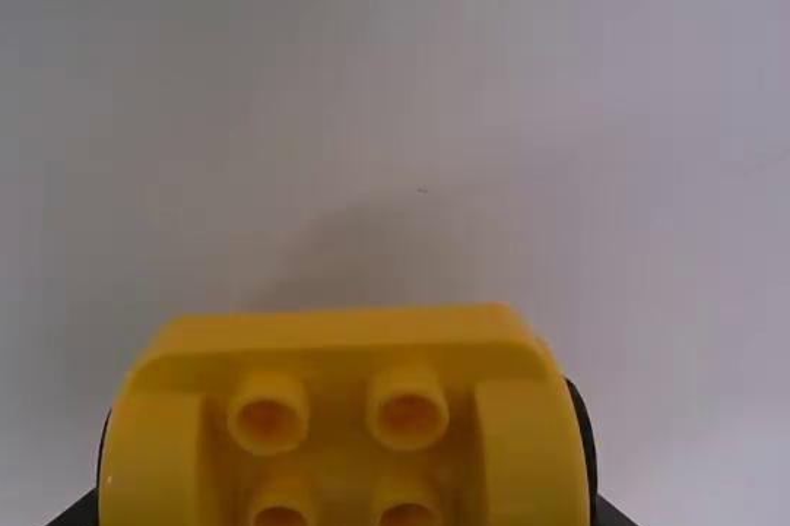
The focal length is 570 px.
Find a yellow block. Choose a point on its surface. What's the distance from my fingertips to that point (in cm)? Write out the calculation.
Where the fingertips would meet: at (338, 490), depth ~ 9.5 cm
Yellow block: at (338, 469), depth ~ 6.8 cm
Forward = object depth - fingertip depth = 6.8 - 9.5 = -2.7 cm
Right of the fingertips ~ 0.0 cm
Down from the fingertips ~ -1.2 cm
Distance = sqrt(forward**2 + right**2 + down**2) = sqrt((-2.7)**2 + 0.0**2 + (-1.2)**2) = 3.0 cm
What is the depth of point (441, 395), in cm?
6.3
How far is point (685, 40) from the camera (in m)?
0.100
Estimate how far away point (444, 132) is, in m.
0.098
